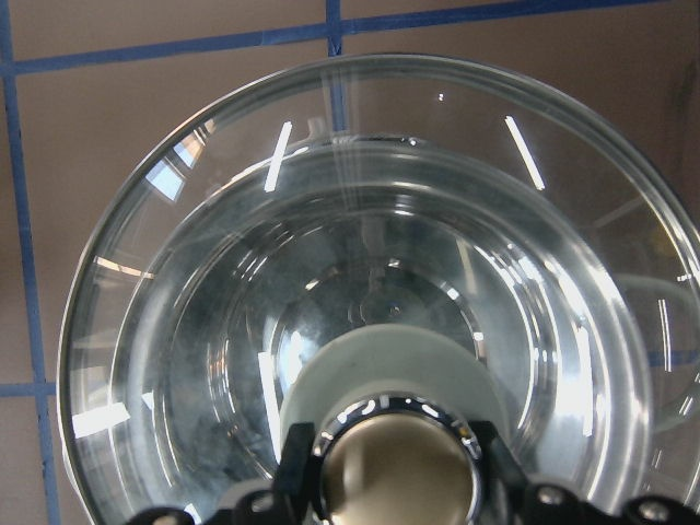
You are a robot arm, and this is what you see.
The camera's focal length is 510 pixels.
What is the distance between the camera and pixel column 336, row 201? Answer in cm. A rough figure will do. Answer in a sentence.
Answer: The camera sees pixel column 336, row 201 at a depth of 22 cm.
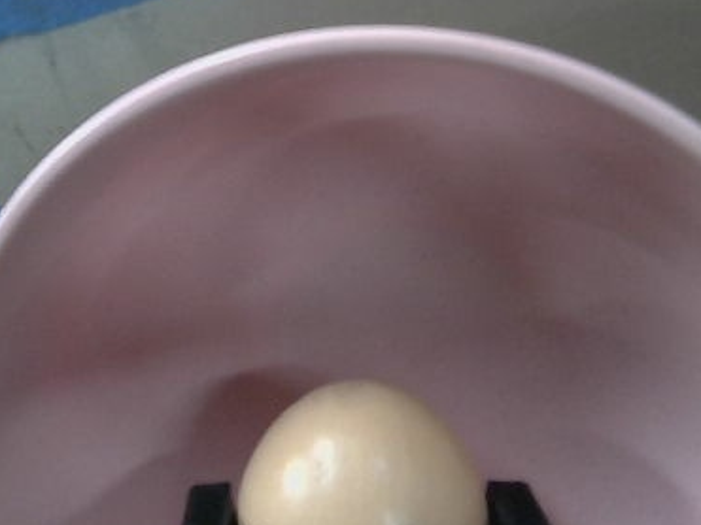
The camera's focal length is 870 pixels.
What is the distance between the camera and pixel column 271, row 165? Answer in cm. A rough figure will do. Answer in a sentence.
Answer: The camera sees pixel column 271, row 165 at a depth of 15 cm.
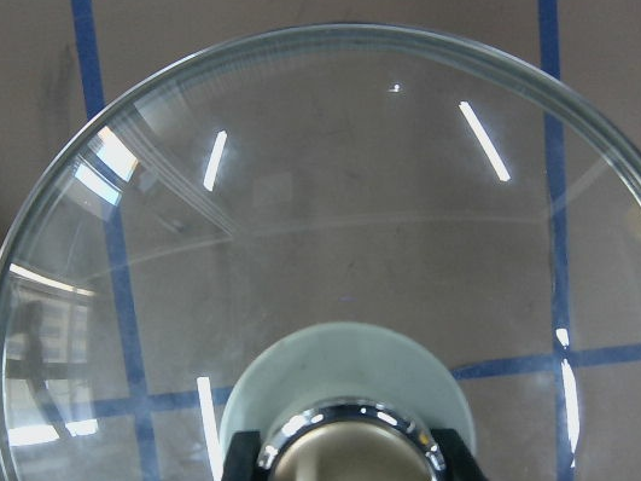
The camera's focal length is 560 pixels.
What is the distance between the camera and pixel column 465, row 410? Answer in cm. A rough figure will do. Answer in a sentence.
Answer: The camera sees pixel column 465, row 410 at a depth of 16 cm.
